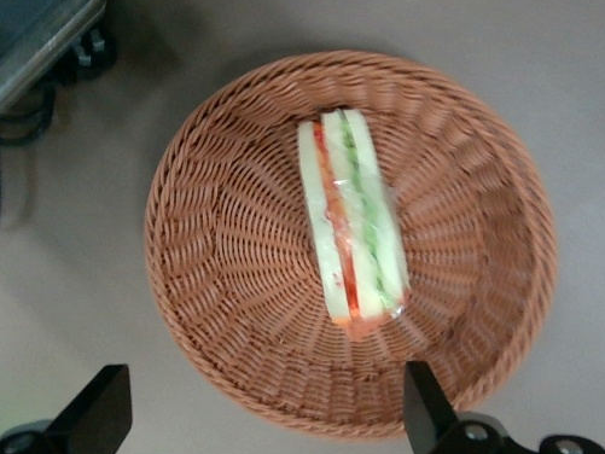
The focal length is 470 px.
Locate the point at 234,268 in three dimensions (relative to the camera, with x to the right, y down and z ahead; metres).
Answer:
(-0.055, 0.034, 0.394)

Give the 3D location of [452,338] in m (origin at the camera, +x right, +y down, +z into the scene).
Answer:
(0.120, 0.089, 0.369)

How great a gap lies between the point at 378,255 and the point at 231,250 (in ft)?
0.448

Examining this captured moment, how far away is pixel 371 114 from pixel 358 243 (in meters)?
0.104

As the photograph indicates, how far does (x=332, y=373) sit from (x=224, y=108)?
231mm

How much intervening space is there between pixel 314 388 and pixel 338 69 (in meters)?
0.252

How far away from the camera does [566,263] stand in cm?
35.7

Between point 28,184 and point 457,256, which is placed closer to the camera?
point 457,256

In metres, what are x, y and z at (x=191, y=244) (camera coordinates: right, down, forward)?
(-0.088, 0.014, 0.379)

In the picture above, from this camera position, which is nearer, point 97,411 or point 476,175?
point 97,411

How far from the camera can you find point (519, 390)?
1.288 ft

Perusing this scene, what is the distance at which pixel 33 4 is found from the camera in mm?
300

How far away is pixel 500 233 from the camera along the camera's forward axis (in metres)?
0.339

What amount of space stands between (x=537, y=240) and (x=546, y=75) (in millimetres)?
121

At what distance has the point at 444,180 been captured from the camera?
34.9 centimetres

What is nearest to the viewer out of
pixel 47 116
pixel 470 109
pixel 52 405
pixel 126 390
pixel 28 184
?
pixel 126 390

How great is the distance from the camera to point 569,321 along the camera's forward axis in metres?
0.369

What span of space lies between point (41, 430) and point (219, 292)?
293mm

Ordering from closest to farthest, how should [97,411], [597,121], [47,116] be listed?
[97,411]
[597,121]
[47,116]

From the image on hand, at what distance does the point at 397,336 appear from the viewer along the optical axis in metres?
0.385

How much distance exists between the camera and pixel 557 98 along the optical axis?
326 mm

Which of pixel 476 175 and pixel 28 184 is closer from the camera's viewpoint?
pixel 476 175

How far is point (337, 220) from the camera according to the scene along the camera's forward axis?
1.023 ft
